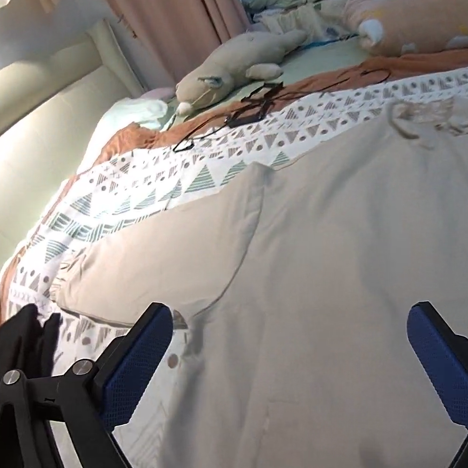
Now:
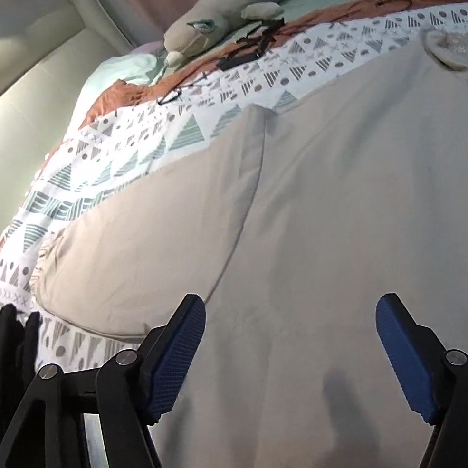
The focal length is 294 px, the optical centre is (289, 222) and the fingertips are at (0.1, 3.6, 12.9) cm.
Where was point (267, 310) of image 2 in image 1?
[263, 301]
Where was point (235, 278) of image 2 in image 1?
[241, 282]
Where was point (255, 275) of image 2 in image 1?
[255, 280]
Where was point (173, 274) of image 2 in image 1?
[192, 281]
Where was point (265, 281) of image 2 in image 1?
[262, 284]
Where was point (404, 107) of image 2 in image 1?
[365, 168]
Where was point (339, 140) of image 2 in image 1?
[317, 192]
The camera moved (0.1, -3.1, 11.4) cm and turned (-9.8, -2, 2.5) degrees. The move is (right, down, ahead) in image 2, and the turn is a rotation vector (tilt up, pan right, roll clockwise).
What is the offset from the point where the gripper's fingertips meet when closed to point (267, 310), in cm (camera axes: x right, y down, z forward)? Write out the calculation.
Same point in image 1: (263, 301)
Lens distortion: small
Corrected for the turn = (263, 301) rotated by (9.8, 2, -2.5) degrees = (276, 250)
Disparity in y = 250 − 310 = -60 px
Pixels from centre = 250 − 222 = 28 px
Depth = (focal length × move down − pixels from centre × move ahead) / disparity = (294 × (-3.1) − 28 × 11.4) / (-60) = (-911.4 − 319.2) / (-60) = -1230.6 / (-60) = 20.5 cm
Right of the camera ≈ -1.6 cm
Down from the camera ≈ 6.4 cm
Offset = (right, down, depth) − fingertips = (-1.6, 6.4, 20.5) − (0.1, 3.6, 12.9) = (-1.7, 2.8, 7.6) cm
Between the fingers? no
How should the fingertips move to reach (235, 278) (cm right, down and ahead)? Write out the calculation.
Same point in image 1: (241, 282)
Lens distortion: small
Corrected for the turn = (241, 282) rotated by (9.8, 2, -2.5) degrees = (254, 232)
Disparity in y = 232 − 278 = -46 px
Pixels from centre = 232 − 222 = 10 px
Depth = (focal length × move down − pixels from centre × move ahead) / disparity = (294 × (-3.1) − 10 × 11.4) / (-46) = (-911.4 − 114) / (-46) = -1025.4 / (-46) = 22.3 cm
Right of the camera ≈ -4.2 cm
Down from the camera ≈ 4.4 cm
Offset = (right, down, depth) − fingertips = (-4.2, 4.4, 22.3) − (0.1, 3.6, 12.9) = (-4.3, 0.8, 9.4) cm
Between the fingers? no
